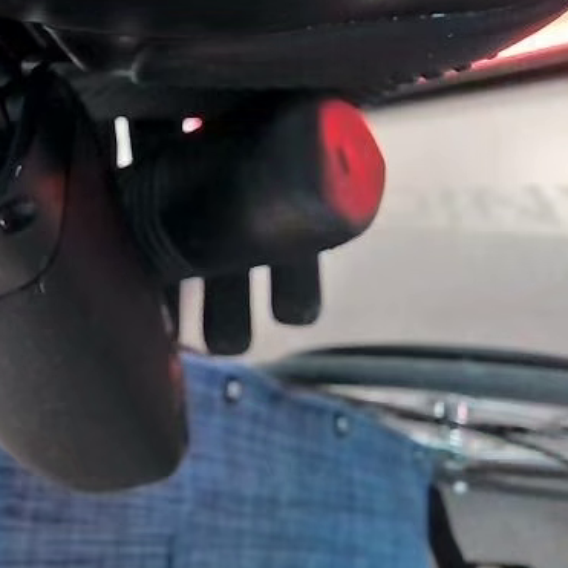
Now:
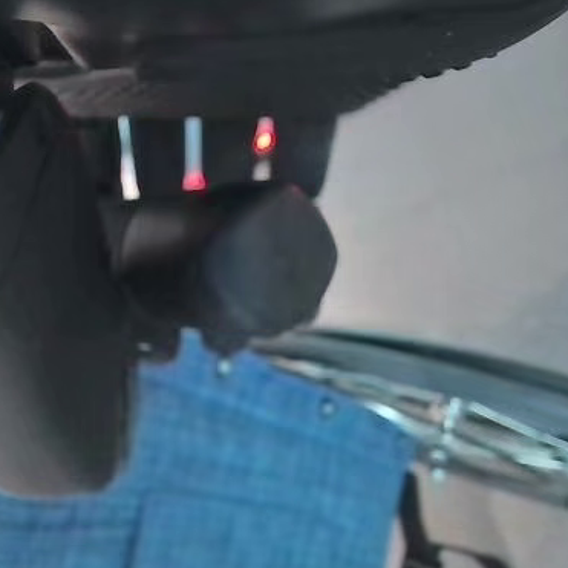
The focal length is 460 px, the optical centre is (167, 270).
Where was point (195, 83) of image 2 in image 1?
on the gripper
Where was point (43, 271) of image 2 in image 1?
on the gripper
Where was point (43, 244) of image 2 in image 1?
on the gripper
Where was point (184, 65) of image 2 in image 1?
on the gripper
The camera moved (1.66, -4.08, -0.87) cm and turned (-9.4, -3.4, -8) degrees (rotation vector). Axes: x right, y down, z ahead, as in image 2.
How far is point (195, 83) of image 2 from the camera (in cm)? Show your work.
Same point in image 1: it moves with the camera, so can't triangulate
Estimated depth: about 6.3 cm
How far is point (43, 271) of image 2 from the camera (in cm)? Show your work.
Same point in image 1: it moves with the camera, so can't triangulate
Estimated depth: about 6.2 cm
